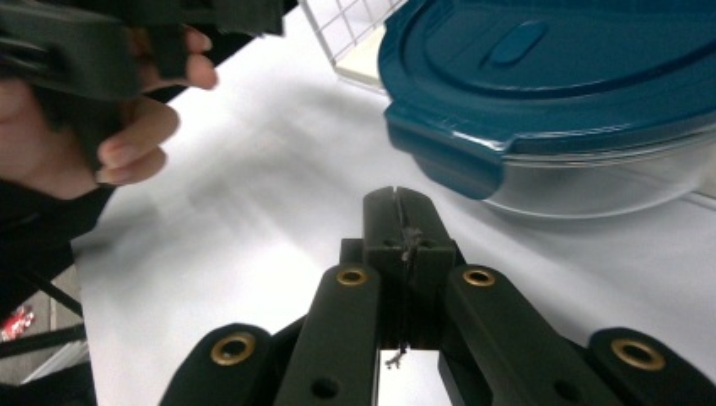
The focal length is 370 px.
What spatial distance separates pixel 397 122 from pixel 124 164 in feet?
0.509

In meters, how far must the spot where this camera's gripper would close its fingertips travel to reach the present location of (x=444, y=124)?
0.046

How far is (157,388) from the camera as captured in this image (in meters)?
0.199

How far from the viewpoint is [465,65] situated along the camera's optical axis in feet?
0.478

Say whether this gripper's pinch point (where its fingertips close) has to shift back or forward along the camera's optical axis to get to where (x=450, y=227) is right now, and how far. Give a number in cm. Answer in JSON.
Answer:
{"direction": "forward", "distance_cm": 7.9}

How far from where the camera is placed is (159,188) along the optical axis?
0.330 meters

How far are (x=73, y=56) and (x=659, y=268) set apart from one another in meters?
0.216

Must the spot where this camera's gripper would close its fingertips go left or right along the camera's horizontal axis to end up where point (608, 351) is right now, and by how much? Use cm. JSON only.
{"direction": "right", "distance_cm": 3.0}

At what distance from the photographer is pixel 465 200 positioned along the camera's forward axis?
0.198 meters

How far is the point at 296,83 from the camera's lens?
13.93 inches

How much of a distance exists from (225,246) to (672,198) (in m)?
0.246

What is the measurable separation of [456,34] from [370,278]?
132 mm

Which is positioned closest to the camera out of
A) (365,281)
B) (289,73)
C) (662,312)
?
(365,281)

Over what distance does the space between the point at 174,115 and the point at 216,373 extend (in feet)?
0.634

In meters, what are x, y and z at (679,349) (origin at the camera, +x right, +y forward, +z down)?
(0.111, 0.126, 0.051)

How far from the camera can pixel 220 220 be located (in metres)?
0.268

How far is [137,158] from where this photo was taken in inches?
8.02

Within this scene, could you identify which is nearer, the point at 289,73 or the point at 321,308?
the point at 321,308

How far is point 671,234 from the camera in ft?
0.489

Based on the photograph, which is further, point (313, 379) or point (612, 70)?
point (612, 70)

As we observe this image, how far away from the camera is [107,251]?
30.0 centimetres

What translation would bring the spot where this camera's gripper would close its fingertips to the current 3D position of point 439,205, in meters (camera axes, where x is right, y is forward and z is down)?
(0.037, 0.090, -0.005)

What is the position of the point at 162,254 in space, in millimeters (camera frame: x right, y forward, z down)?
(-143, 269, 38)

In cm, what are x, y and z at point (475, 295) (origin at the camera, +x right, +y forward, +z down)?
(2.1, 6.6, 1.7)

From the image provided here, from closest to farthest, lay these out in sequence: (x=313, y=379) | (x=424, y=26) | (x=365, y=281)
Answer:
(x=313, y=379) → (x=365, y=281) → (x=424, y=26)

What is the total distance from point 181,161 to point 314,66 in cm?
15.7
